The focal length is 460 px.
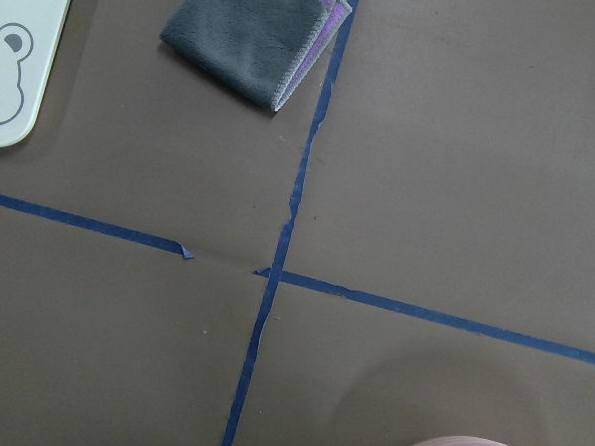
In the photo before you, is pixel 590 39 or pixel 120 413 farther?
pixel 590 39

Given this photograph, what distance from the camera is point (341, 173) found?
41.7 cm

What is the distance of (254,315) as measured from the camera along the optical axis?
1.344 feet

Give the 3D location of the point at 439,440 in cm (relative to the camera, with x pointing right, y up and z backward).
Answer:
(11.0, -16.9, -36.0)

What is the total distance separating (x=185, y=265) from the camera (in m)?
0.407

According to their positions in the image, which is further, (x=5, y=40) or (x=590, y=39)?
(x=590, y=39)

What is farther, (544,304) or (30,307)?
(544,304)

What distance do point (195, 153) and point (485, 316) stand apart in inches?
11.76

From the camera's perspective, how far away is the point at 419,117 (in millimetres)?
422

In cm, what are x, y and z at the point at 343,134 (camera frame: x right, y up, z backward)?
(4.1, 7.9, -41.8)

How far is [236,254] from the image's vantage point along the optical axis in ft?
1.345

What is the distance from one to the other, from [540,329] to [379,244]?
0.548 feet

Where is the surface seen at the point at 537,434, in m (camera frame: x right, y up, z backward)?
(0.218, -0.193, -0.422)

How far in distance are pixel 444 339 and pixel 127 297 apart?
284 millimetres

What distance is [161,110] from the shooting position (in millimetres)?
409

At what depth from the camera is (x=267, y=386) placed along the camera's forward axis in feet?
1.341

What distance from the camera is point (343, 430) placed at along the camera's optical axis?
412 mm

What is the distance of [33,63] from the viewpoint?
401 millimetres

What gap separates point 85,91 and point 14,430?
0.985ft

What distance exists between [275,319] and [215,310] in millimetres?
54

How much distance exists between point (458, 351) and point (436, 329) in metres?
0.028
